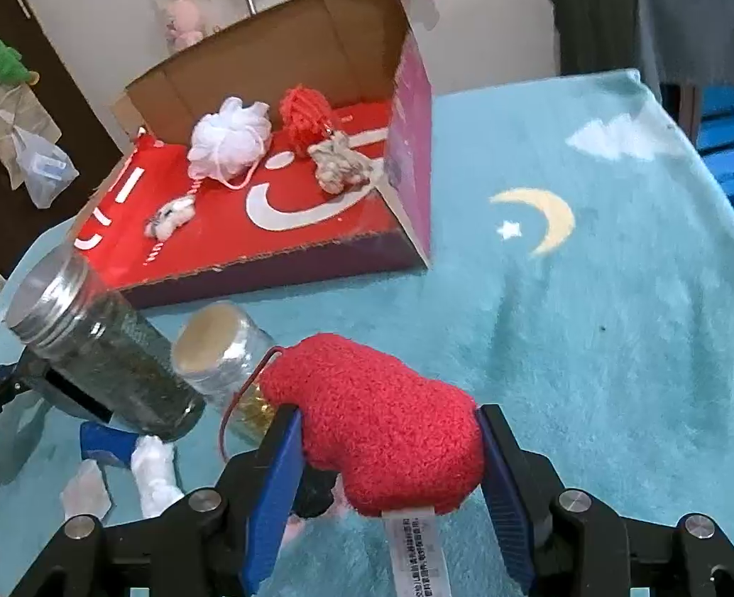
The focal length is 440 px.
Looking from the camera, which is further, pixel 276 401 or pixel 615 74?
pixel 615 74

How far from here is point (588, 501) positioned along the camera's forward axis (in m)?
0.070

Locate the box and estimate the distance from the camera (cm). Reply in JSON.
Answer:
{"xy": [277, 271], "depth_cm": 27.3}

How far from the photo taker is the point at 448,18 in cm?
113.1

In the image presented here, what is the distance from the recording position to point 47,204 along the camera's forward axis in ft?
4.191

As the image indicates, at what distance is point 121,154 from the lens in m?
1.701

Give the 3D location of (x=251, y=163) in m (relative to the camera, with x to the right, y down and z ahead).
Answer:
(-0.115, -0.133, 0.410)

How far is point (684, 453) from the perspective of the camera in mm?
142

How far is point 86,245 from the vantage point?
0.398m

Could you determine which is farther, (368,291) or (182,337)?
(368,291)

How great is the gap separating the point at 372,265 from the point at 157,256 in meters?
0.244

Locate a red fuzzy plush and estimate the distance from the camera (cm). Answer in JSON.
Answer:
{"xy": [383, 427], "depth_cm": 10.5}

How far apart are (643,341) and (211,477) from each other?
0.239 meters

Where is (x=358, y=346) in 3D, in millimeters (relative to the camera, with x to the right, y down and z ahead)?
(-3, 14, 129)

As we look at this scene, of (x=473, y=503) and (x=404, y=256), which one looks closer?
(x=473, y=503)

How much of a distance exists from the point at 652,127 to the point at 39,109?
1.864 m

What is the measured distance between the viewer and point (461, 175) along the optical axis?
314 millimetres

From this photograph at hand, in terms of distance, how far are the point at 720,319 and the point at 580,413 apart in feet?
0.307

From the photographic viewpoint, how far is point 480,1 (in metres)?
1.066
